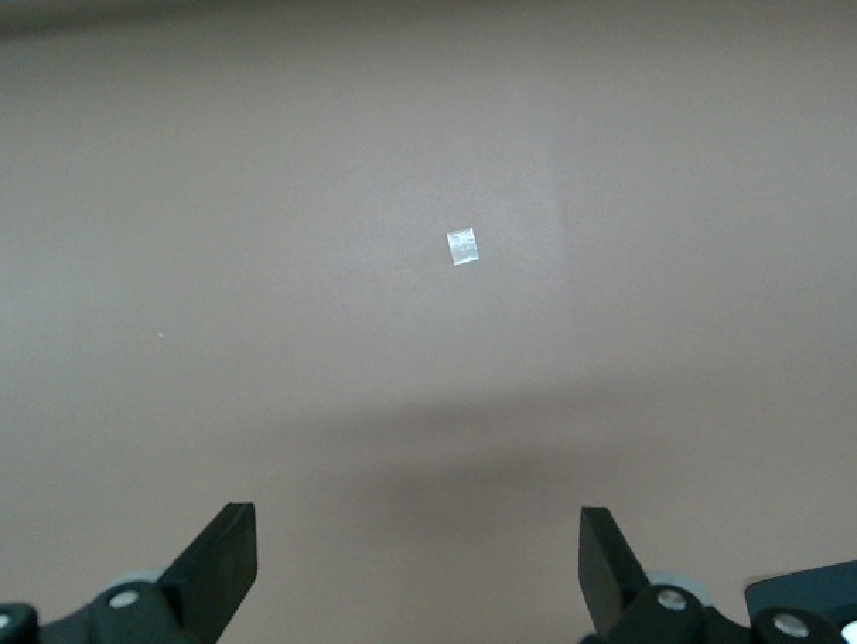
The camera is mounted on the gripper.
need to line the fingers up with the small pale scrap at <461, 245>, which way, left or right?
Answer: Right.
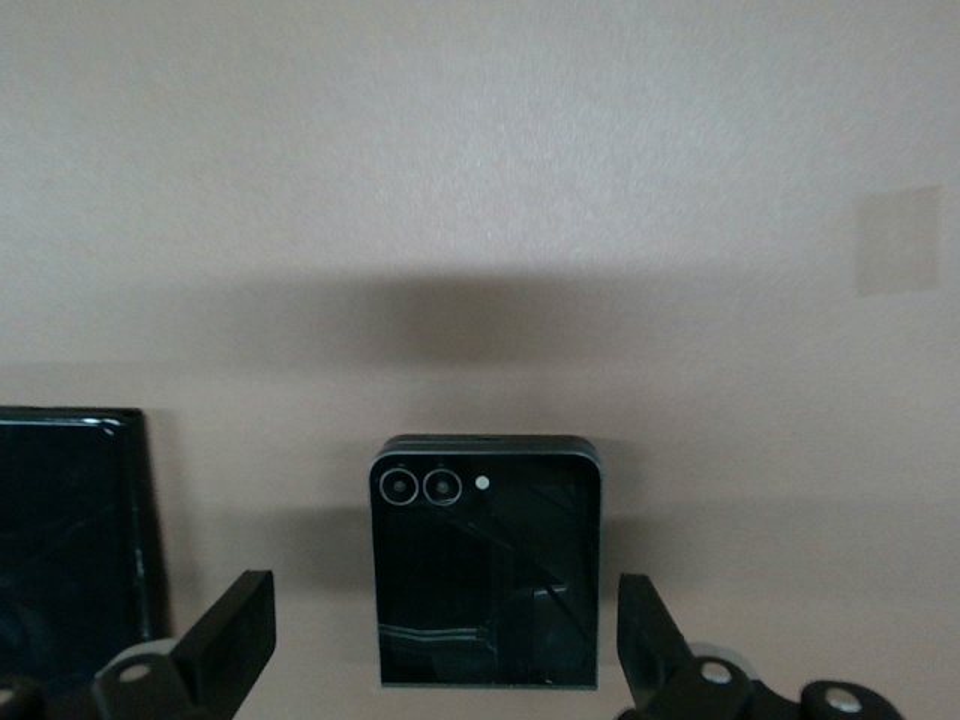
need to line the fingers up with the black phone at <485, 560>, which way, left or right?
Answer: Right.
